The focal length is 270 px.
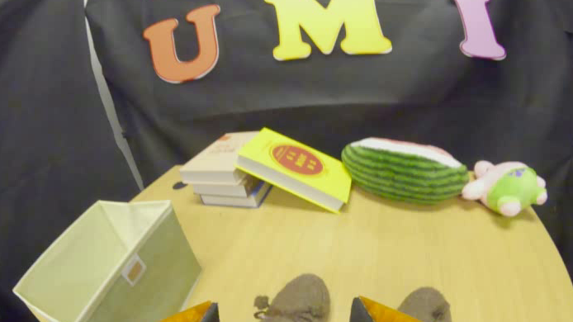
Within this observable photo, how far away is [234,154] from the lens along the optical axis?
679 millimetres

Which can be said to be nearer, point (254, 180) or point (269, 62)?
point (254, 180)

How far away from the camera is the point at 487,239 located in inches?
15.79

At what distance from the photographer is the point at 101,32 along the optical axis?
76.4cm

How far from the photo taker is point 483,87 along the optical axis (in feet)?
2.01

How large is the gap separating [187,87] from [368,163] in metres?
0.67

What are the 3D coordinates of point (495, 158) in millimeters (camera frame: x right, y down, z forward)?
(709, -45, 694)

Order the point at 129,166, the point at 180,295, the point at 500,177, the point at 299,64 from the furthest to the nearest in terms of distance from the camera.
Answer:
the point at 129,166, the point at 299,64, the point at 500,177, the point at 180,295

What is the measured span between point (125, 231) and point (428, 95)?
86.1 cm

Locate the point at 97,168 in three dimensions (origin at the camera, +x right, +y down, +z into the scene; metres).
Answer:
(-0.800, 0.002, 0.926)

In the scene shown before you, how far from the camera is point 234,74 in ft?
2.63

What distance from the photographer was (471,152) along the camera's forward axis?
28.24 inches

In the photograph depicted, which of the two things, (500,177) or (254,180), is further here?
(254,180)

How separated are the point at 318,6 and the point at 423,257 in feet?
2.55

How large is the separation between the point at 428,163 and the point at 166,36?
92.2 centimetres

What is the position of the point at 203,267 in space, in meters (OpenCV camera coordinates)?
(-0.159, 0.228, 0.452)

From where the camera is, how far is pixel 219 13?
0.71 metres

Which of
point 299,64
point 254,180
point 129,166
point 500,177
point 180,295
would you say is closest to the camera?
point 180,295

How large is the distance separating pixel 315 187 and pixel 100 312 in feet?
1.55

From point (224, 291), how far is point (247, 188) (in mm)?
290

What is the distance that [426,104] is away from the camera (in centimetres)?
70.3

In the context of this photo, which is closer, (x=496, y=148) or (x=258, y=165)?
(x=258, y=165)

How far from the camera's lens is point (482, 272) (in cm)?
32.5
